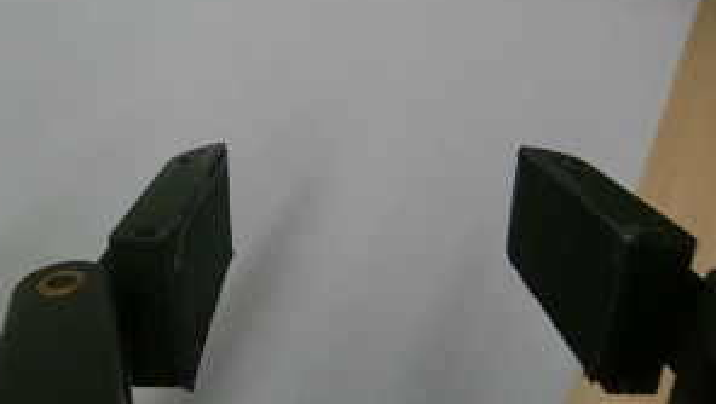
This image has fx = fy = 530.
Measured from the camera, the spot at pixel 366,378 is 15 centimetres away.
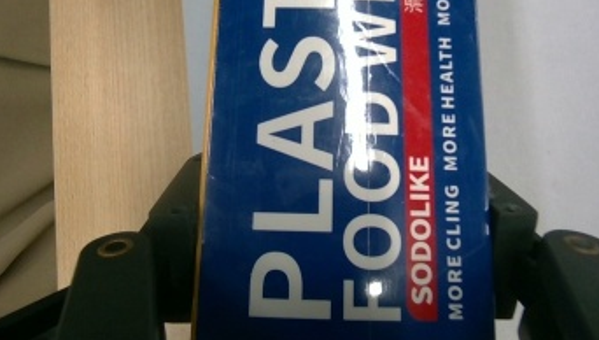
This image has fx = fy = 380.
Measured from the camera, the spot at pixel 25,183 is 17 centimetres away.
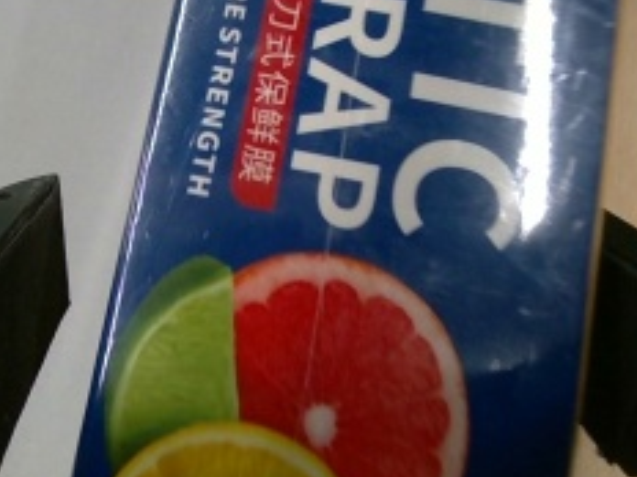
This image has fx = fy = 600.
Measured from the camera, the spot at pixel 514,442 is 6 centimetres away.
